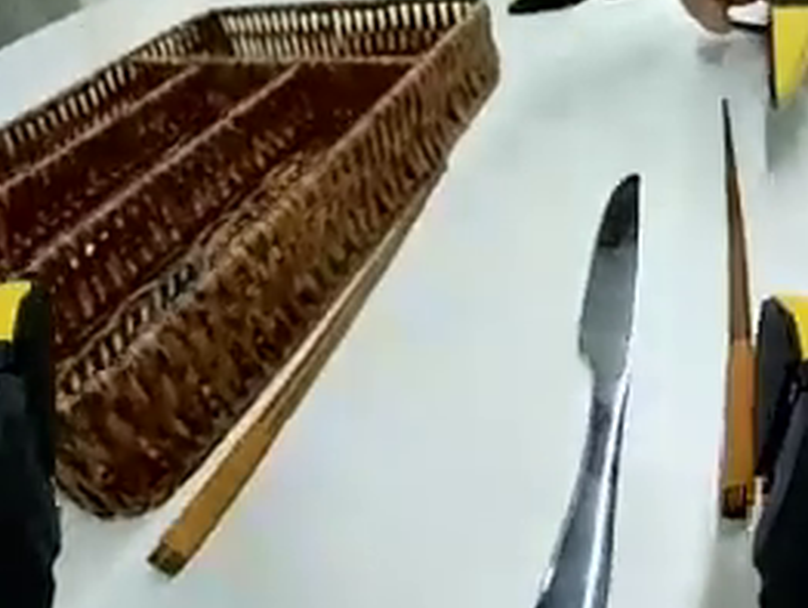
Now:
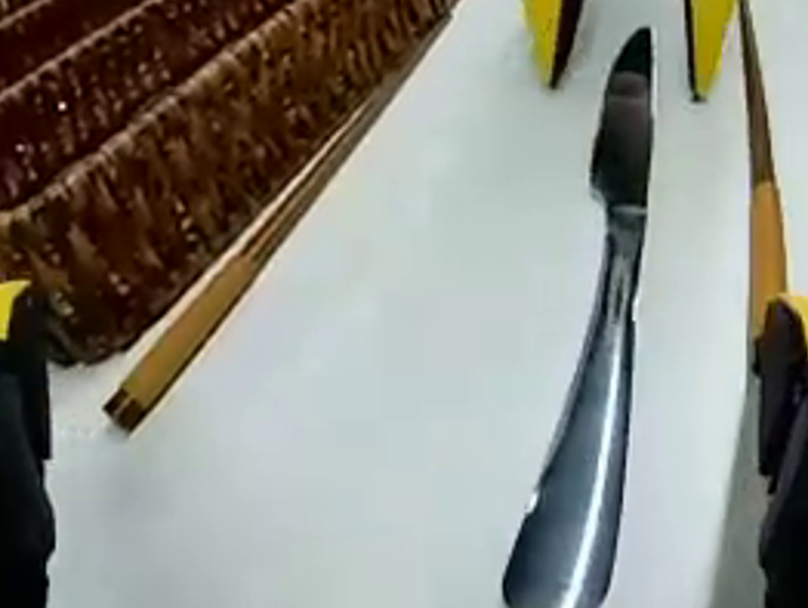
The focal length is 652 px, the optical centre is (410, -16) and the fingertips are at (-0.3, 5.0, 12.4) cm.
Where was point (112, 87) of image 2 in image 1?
[126, 252]
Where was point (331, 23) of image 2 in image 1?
[333, 201]
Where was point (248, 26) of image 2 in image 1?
[252, 190]
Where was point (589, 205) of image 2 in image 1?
[576, 367]
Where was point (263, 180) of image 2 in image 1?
[275, 347]
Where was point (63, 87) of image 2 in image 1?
[80, 256]
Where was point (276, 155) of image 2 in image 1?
[285, 324]
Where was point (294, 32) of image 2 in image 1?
[299, 219]
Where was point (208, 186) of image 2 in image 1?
[225, 361]
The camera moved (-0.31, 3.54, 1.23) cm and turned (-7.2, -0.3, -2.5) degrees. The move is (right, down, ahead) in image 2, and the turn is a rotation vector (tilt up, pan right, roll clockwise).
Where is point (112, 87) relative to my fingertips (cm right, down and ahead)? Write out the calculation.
Match in image 1: (126, 252)
Lens distortion: too large to triangulate
Depth by eye ≈ 24.1 cm
Right of the camera ≈ -12.0 cm
Down from the camera ≈ 4.2 cm
Offset = (right, down, depth) - fingertips = (-12.0, 4.2, 24.1) - (-0.3, 5.0, 12.4) = (-11.7, -0.8, 11.7) cm
Would the fingertips close on that exact spot? no
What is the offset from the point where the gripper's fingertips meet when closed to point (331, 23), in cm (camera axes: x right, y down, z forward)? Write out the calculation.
Match in image 1: (333, 201)
Lens distortion: too large to triangulate
Depth by eye ≈ 23.2 cm
Right of the camera = (x - centre x) × depth / focal length = (331 - 410) × 23.2 / 652 = -2.8 cm
Down from the camera = (y - centre y) × depth / focal length = (23 - (-16)) × 23.2 / 652 = 1.4 cm
Offset = (right, down, depth) - fingertips = (-2.8, 1.4, 23.2) - (-0.3, 5.0, 12.4) = (-2.5, -3.6, 10.8) cm
Would the fingertips close on that exact spot? no
